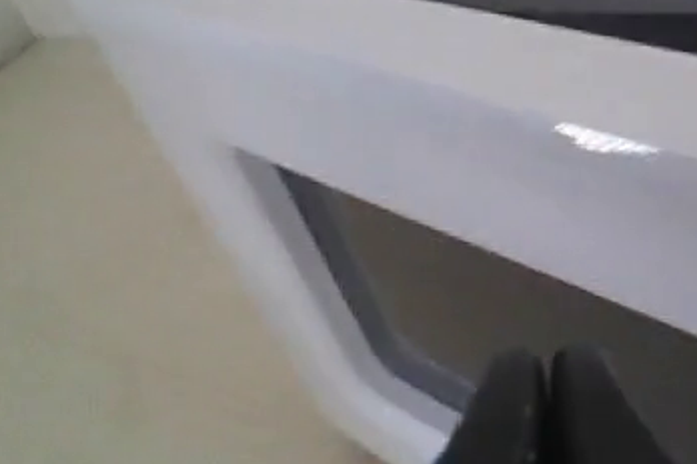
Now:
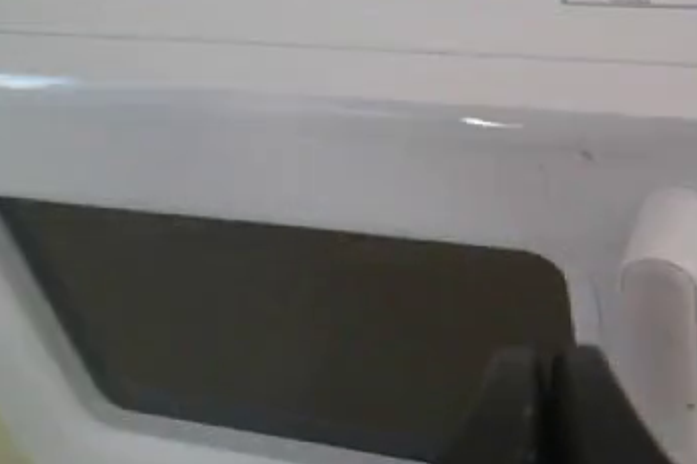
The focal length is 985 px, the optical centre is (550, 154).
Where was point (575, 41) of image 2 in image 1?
out of view
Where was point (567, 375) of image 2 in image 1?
on the gripper
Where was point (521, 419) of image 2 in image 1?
on the gripper
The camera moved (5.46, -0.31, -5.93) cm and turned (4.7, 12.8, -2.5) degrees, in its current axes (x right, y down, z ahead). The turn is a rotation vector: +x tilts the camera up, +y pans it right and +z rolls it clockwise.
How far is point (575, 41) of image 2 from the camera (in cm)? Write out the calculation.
In image 1: out of view, so can't triangulate
Depth ≈ 30.0 cm
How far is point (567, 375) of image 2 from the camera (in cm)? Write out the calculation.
In image 1: it moves with the camera, so can't triangulate
Depth ≈ 10.7 cm
